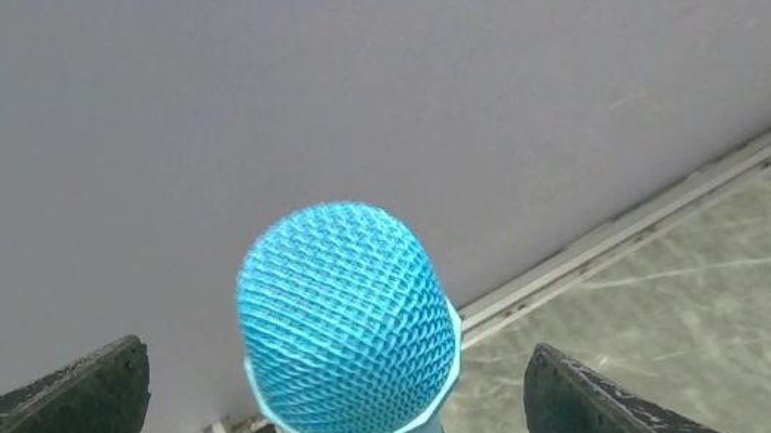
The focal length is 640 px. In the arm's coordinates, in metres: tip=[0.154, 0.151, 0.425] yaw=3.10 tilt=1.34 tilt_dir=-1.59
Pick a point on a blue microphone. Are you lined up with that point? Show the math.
Blue microphone: at (349, 321)
Where the gripper would land if lowered vertically: (336, 351)
Offset right in the picture ≈ 0.006 m
Offset up in the picture ≈ -0.007 m (measured parallel to the ground, though from here the point appears above the landing spot)
Picture right, in the arm's axes = (cos(yaw), sin(yaw)) = (cos(3.10), sin(3.10)) = (-0.999, 0.042)
Picture up, in the arm's axes = (-sin(yaw), cos(yaw)) = (-0.042, -0.999)
Move = offset right * picture right + offset up * picture up = 0.006 * (-0.999, 0.042) + (-0.007) * (-0.042, -0.999) = (-0.006, 0.007) m
Target = tip + move = (0.154, 0.151) + (-0.006, 0.007) = (0.148, 0.158) m
Length of the move = sqrt((-0.006)^2 + 0.007^2) = 0.009 m
Lined up (within 0.02 m)? 0.009 < 0.02, so yes
